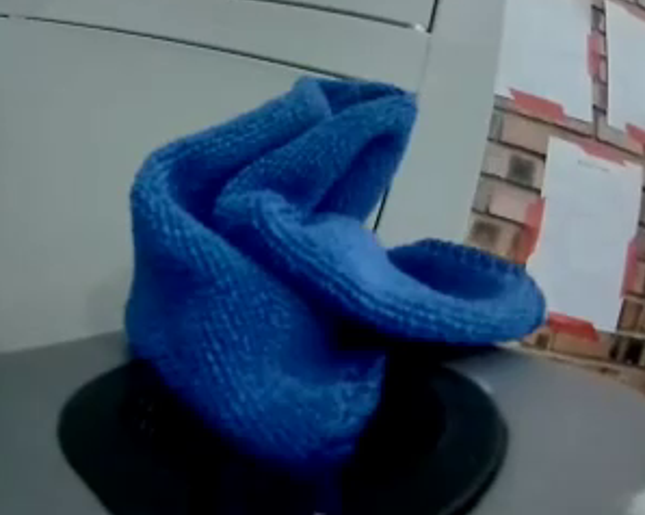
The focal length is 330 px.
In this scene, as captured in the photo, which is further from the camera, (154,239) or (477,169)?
(477,169)

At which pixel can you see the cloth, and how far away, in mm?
[293, 284], 65 mm

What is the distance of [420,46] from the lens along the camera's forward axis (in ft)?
0.363

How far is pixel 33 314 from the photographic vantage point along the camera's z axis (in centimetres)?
13.9

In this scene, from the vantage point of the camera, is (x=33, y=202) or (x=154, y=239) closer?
(x=154, y=239)

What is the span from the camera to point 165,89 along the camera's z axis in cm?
12.3

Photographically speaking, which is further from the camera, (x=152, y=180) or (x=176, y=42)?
(x=176, y=42)

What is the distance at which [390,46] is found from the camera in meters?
0.112

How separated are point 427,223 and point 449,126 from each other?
0.123ft

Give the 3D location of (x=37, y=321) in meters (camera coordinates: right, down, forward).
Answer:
(-0.140, 0.043, 0.139)

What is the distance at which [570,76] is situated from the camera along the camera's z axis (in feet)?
1.602

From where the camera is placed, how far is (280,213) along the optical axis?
0.066 metres

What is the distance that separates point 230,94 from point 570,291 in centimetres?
63.1

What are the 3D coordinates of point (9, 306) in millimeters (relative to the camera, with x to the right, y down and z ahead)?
(-166, 41, 142)

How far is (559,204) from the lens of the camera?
51.3 cm

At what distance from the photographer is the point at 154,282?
2.56 inches

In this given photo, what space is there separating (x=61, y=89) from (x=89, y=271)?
102 millimetres

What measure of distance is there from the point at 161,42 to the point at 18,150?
10.9 centimetres
